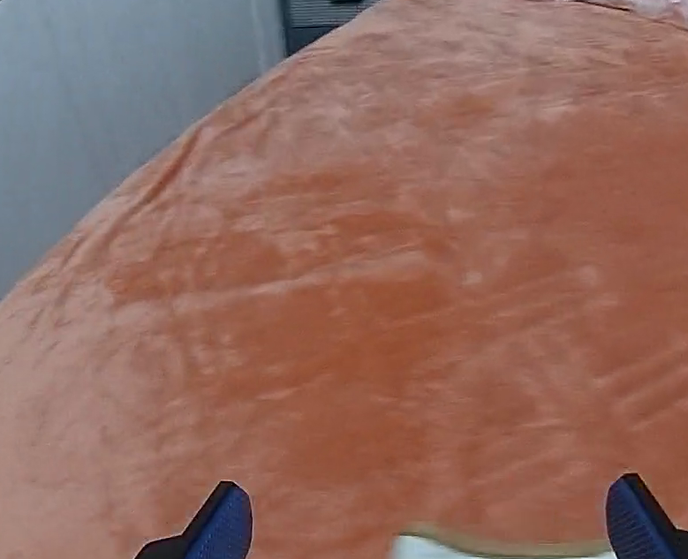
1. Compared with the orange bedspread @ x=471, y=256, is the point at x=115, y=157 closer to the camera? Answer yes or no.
no
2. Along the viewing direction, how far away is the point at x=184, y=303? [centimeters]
approx. 34.8 cm
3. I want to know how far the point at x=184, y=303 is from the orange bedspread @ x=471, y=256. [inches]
approx. 7.6 in
